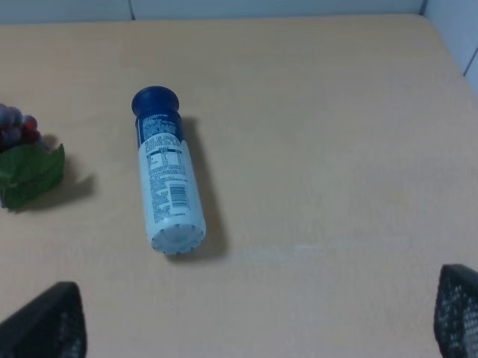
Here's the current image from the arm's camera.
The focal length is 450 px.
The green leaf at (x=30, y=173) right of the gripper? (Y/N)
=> N.
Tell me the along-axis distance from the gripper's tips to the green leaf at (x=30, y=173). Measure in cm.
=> 28.8 cm.
